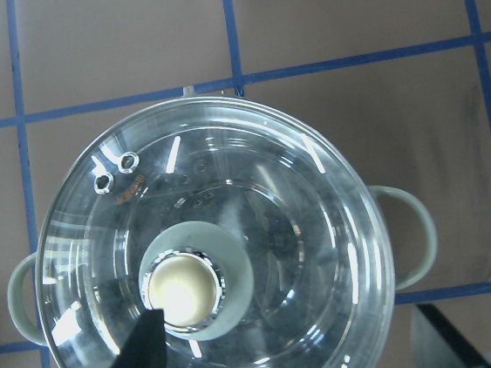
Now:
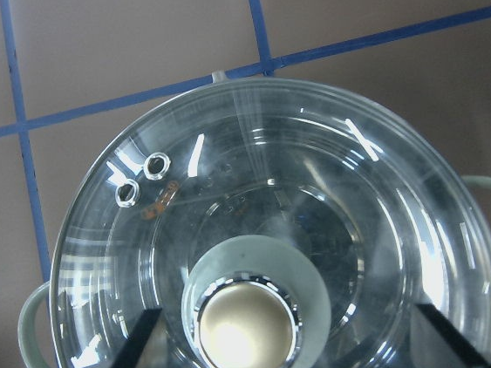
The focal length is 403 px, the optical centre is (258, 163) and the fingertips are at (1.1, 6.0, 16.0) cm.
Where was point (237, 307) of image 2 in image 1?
[178, 272]
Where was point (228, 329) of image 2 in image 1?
[169, 287]
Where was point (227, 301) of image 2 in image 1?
[170, 267]
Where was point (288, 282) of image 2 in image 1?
[221, 258]
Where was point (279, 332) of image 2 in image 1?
[207, 293]
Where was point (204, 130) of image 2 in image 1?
[170, 136]
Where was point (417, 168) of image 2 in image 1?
[336, 177]
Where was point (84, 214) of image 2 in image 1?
[68, 198]
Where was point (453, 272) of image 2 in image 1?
[363, 264]
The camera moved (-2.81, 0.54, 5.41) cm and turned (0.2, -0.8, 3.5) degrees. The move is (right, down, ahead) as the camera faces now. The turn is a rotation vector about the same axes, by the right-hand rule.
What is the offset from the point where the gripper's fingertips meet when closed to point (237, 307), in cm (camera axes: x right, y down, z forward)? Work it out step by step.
Same point in image 1: (178, 272)
Lens distortion: small
Corrected for the turn = (178, 272) rotated by (-0.2, 0.8, -3.5) degrees = (191, 278)
Shift in x = 191 - 237 = -46 px
Pixels from centre = 191 - 258 = -67 px
Depth = (focal length · move right - pixels from centre · move ahead) / shift = (403 · (-2.81) - (-67) · 5.41) / (-46) = (-1132.43 - (-362.47)) / (-46) = -769.96 / (-46) = 16.7 cm
Right of the camera = (x - centre x) · depth / focal length = (237 - 258) · 16.7 / 403 = -0.9 cm
Down from the camera = (y - centre y) · depth / focal length = (307 - 163) · 16.7 / 403 = 6.0 cm
From the fingertips = (right, down, depth) - fingertips = (-0.9, 6.0, 16.7) - (1.1, 6.0, 16.0) = (-2.0, 0.0, 0.7) cm
Between the fingers? maybe
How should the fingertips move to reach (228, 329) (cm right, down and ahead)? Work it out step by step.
Same point in image 1: (169, 287)
Lens distortion: small
Corrected for the turn = (169, 287) rotated by (-0.2, 0.8, -3.5) degrees = (183, 293)
Shift in x = 183 - 228 = -45 px
Pixels from centre = 183 - 258 = -75 px
Depth = (focal length · move right - pixels from centre · move ahead) / shift = (403 · (-2.81) - (-75) · 5.41) / (-45) = (-1132.43 - (-405.75)) / (-45) = -726.68 / (-45) = 16.1 cm
Right of the camera = (x - centre x) · depth / focal length = (228 - 258) · 16.1 / 403 = -1.2 cm
Down from the camera = (y - centre y) · depth / focal length = (329 - 163) · 16.1 / 403 = 6.6 cm
From the fingertips = (right, down, depth) - fingertips = (-1.2, 6.6, 16.1) - (1.1, 6.0, 16.0) = (-2.3, 0.6, 0.1) cm
Between the fingers? maybe
